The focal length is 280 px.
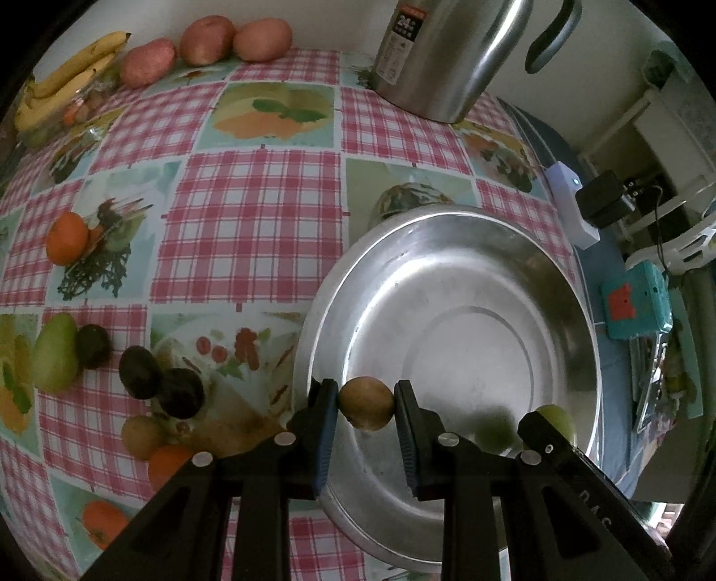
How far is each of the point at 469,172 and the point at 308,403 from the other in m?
0.237

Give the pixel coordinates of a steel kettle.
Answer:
(447,53)

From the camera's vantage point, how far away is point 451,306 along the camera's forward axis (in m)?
0.176

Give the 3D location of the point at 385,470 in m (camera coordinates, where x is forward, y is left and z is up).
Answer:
(0.138, -0.013, -0.089)

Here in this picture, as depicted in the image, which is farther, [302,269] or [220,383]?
[302,269]

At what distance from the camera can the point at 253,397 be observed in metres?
0.134

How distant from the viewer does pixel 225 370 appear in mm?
134

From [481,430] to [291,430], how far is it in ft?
0.442

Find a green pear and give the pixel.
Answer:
[56,352]

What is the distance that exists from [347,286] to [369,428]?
6.7 cm

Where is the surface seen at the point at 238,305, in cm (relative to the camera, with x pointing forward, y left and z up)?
(14.4, 7.0, 0.5)

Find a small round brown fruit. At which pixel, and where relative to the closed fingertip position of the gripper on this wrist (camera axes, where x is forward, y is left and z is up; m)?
[366, 403], offset (-0.022, -0.002, -0.002)

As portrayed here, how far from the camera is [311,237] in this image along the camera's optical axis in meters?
0.165

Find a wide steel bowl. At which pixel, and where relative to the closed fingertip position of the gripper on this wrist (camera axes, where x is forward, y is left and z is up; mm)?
[537, 267], offset (51, -136, 71)

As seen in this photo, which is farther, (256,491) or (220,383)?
(220,383)

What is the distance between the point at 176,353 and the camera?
12.8 centimetres

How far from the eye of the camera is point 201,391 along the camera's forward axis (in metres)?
0.117

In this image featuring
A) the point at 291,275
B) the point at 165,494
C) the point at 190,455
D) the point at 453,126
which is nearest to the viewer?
the point at 165,494

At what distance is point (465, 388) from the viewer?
0.165 metres

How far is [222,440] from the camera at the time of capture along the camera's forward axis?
0.124 metres

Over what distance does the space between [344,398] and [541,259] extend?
0.177m
